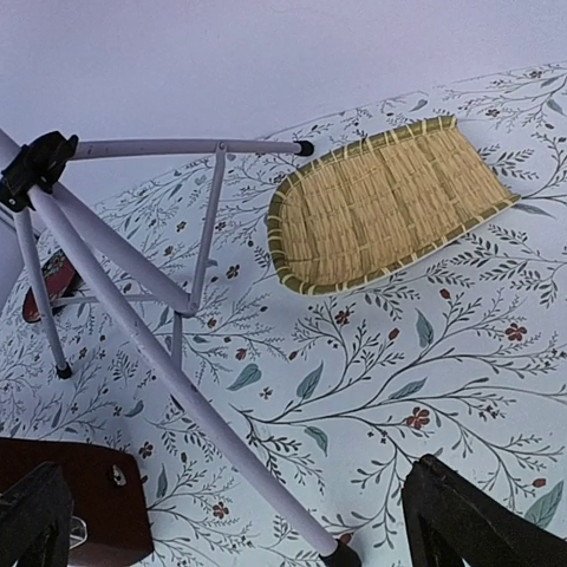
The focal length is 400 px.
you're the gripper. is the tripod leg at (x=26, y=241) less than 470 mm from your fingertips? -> Yes
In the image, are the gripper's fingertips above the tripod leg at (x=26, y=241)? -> No
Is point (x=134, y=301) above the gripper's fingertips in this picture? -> Yes
